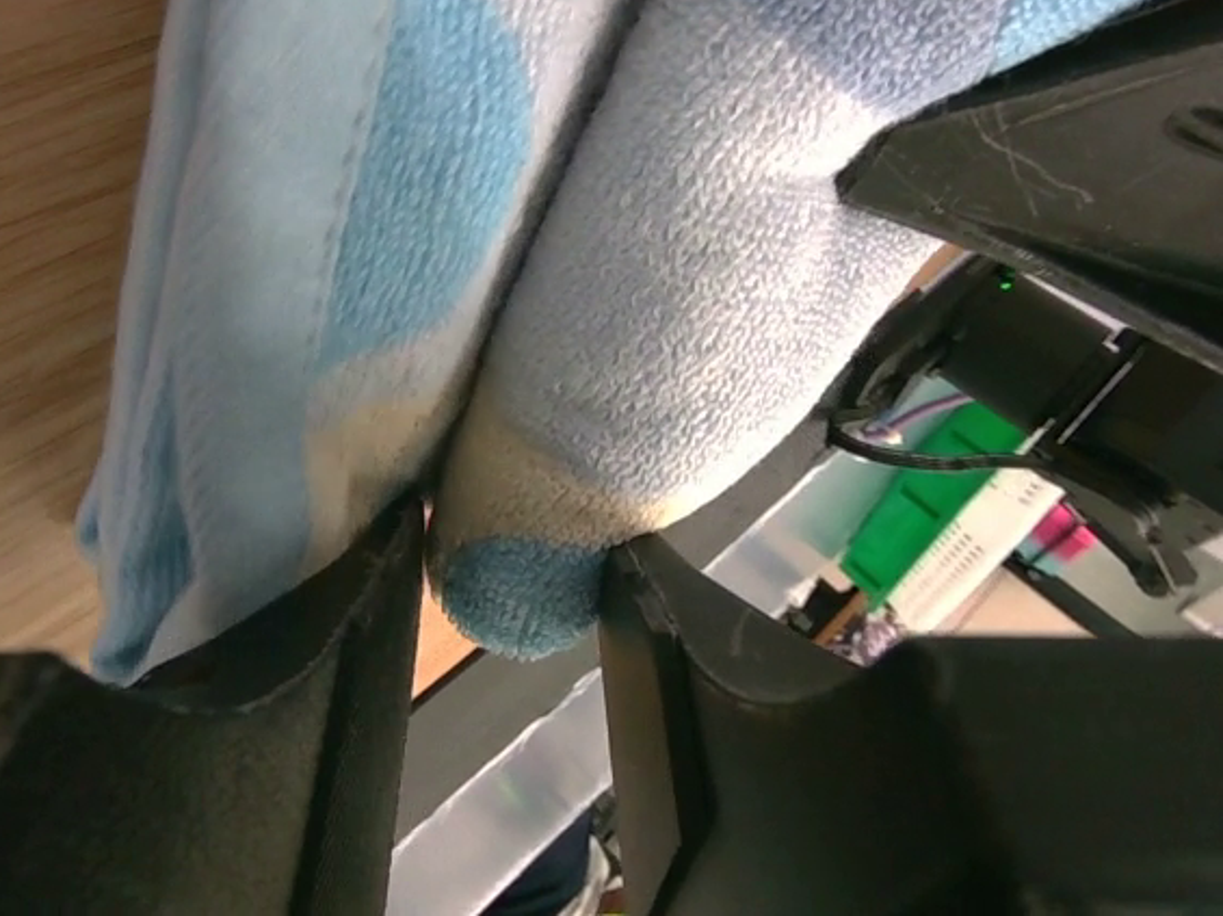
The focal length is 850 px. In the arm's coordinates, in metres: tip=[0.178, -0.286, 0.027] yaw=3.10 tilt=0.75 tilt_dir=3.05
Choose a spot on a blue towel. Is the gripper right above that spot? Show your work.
Blue towel: pixel (412, 267)
Spot straight below the gripper: (446, 442)
Error right in the image ≈ -0.014 m
Error up in the image ≈ 0.065 m
Image right, in the arm's axes = (cos(yaw), sin(yaw)) = (cos(3.10), sin(3.10)) = (-0.999, 0.042)
Image up, in the arm's axes = (-sin(yaw), cos(yaw)) = (-0.042, -0.999)
Move = error right × image right + error up × image up = -0.014 × (-0.999, 0.042) + 0.065 × (-0.042, -0.999) = (0.011, -0.066) m
New position = tip + move = (0.178, -0.286) + (0.011, -0.066) = (0.189, -0.352) m
Length of the move = √(0.011² + (-0.066)²) = 0.067 m
Lined up (within 0.02 m)? 0.067 ≥ 0.02, so no
